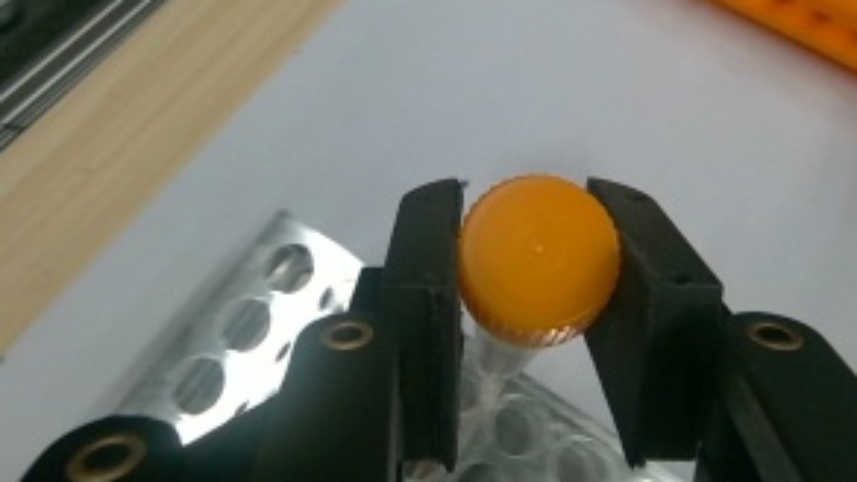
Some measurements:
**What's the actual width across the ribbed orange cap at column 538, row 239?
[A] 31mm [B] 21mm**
B

